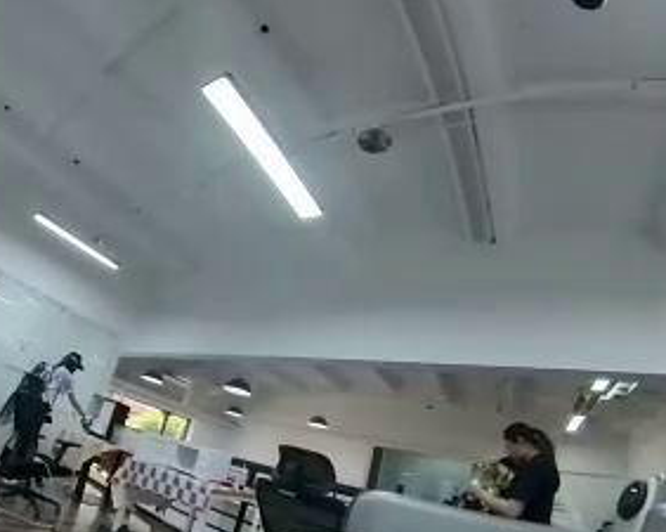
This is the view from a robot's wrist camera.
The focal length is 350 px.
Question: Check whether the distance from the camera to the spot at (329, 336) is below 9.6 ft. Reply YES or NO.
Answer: NO

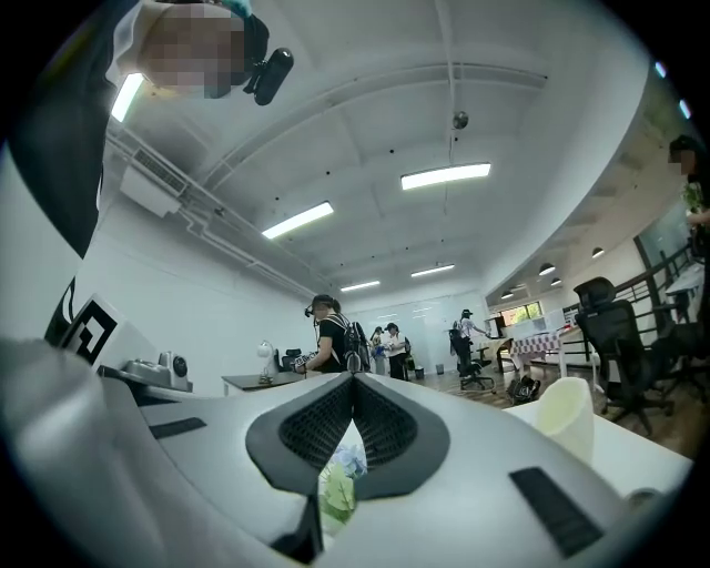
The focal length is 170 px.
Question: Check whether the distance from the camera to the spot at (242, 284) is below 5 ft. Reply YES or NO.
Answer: NO

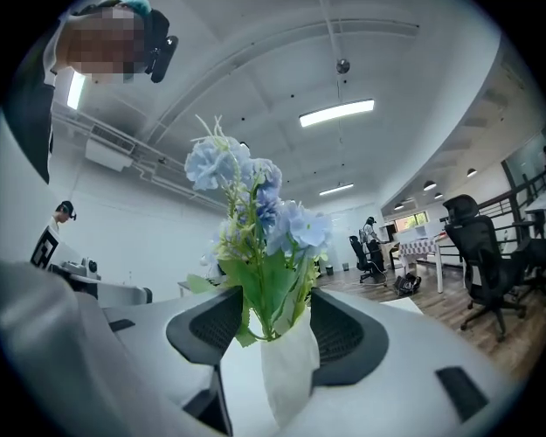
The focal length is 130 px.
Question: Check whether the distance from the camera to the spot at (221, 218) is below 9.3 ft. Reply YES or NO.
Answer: NO

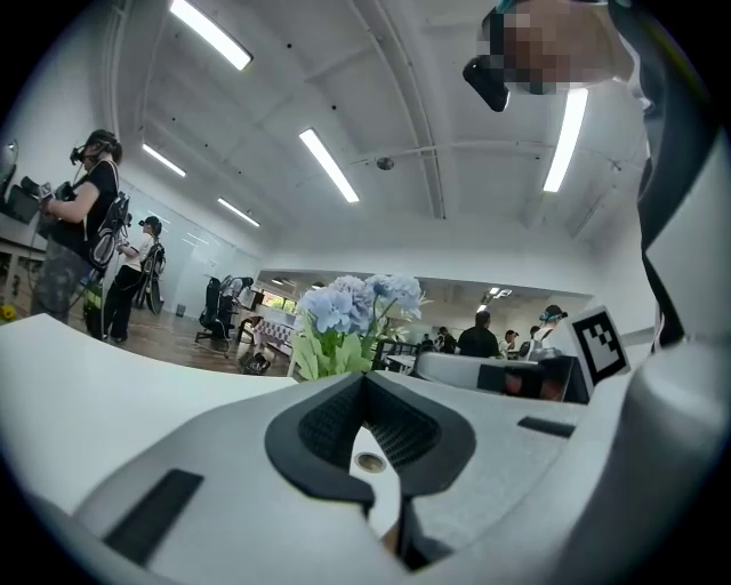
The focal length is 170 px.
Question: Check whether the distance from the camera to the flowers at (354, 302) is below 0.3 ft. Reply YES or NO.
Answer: NO

